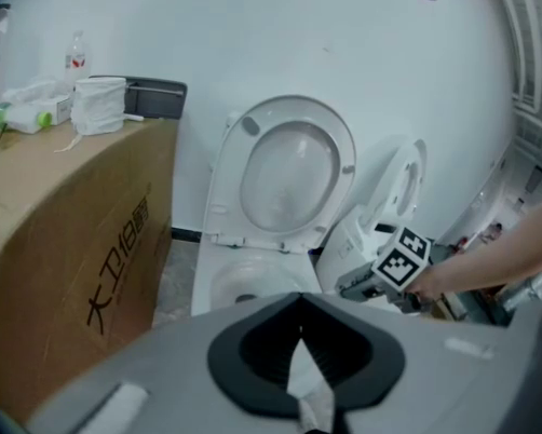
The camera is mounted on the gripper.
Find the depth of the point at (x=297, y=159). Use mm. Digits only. 376
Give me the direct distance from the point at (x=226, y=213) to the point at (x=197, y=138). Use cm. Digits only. 38.2
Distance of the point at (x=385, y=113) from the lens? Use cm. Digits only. 58.5
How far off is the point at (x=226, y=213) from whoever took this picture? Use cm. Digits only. 40.6
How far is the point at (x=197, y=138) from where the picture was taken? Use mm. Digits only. 581
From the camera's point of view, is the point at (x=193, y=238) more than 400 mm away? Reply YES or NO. YES
